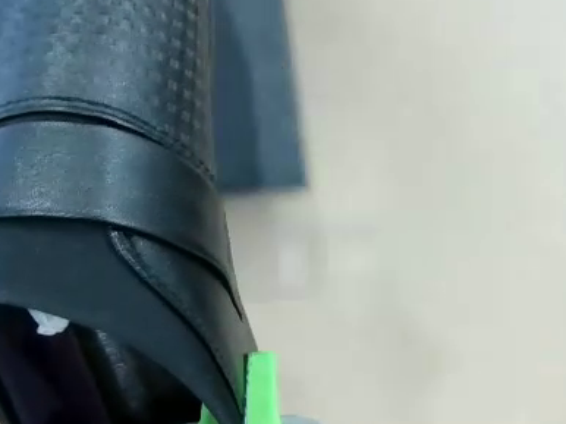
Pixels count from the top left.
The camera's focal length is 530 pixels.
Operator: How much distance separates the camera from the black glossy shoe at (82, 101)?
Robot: About 116 mm
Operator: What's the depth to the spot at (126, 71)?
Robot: About 123 mm
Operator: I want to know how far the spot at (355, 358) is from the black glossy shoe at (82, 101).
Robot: About 288 mm
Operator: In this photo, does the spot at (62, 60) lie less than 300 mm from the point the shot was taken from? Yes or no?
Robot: Yes
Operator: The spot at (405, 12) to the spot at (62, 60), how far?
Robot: About 327 mm
